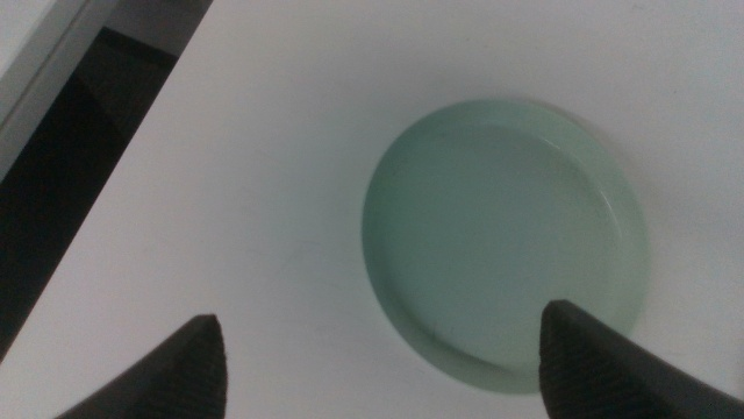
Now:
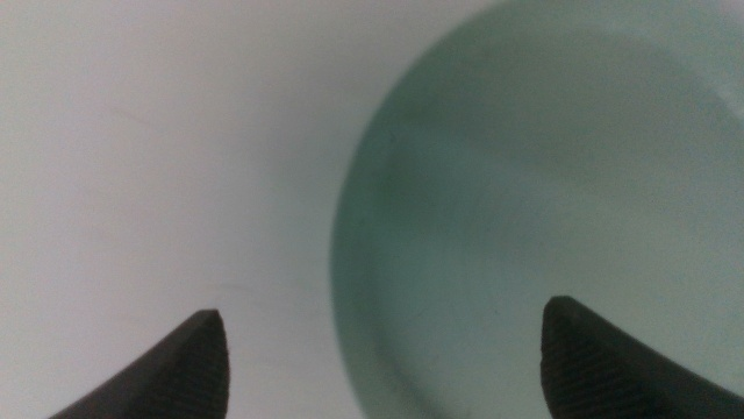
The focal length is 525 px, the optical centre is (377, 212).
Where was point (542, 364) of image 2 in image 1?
on the gripper
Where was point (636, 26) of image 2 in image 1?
[524, 134]
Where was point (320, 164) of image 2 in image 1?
[358, 192]
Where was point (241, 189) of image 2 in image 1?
[318, 201]
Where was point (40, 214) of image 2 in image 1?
[221, 207]
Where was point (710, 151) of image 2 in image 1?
[572, 200]
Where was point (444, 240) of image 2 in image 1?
[422, 234]
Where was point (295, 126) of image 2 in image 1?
[347, 173]
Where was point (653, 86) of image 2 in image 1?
[536, 165]
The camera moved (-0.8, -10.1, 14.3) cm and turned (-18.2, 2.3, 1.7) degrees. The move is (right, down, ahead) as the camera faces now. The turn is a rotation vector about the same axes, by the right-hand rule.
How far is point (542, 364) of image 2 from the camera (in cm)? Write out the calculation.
In image 1: it moves with the camera, so can't triangulate
Estimated depth ≈ 12.0 cm
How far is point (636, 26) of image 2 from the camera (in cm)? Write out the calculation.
In image 1: (524, 134)
Lens distortion: small
With the camera's turn undone = (524, 134) rotated by (18.2, -2.3, -1.7) degrees = (511, -54)
Parallax in x = 511 − 636 = -125 px
Pixels from centre = 511 − 377 = 134 px
Depth = (focal length × move right − pixels from centre × move ahead) ÷ parallax = (525 × (-0.8) − 134 × 14.3) ÷ (-125) = (-420 − 1916.2) ÷ (-125) = -2336.2 ÷ (-125) = 18.7 cm
